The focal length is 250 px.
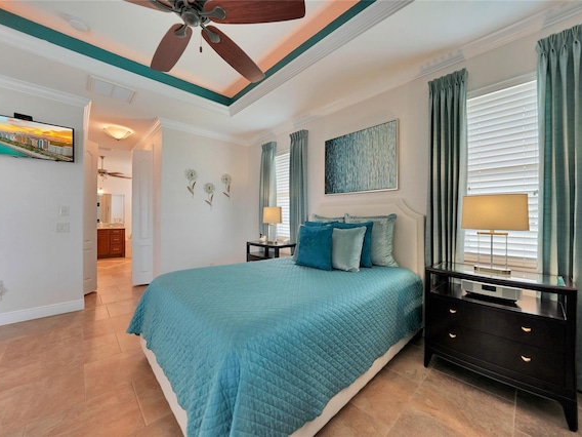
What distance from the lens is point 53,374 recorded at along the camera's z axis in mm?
1867

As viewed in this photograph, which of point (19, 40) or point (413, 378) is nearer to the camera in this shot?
point (413, 378)

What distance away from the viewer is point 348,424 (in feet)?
4.51

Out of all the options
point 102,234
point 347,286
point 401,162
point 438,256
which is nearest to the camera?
point 347,286

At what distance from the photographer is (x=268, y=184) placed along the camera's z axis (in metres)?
4.26

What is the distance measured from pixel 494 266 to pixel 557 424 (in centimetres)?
99

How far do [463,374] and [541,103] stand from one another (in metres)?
2.05

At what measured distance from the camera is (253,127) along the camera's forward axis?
165 inches

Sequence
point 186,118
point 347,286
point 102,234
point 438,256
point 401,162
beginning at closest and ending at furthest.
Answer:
point 347,286
point 438,256
point 401,162
point 186,118
point 102,234

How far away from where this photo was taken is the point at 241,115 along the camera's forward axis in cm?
364

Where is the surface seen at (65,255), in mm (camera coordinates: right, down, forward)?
(-2799, 463, 3175)

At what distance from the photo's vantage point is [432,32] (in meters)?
1.94

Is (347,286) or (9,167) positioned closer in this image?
(347,286)

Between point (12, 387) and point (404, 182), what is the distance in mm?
3529

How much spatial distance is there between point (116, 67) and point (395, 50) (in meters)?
2.84

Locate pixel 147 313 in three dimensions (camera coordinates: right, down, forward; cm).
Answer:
(-108, 71, 190)

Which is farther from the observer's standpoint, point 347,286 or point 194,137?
point 194,137

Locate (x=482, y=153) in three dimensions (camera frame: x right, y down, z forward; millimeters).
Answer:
(1656, -564, 2064)

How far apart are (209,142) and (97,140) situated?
2324 mm

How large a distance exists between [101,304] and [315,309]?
3.43 metres

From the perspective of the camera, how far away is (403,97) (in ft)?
8.38

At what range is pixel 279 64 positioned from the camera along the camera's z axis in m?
2.76

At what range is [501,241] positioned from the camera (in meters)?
1.96
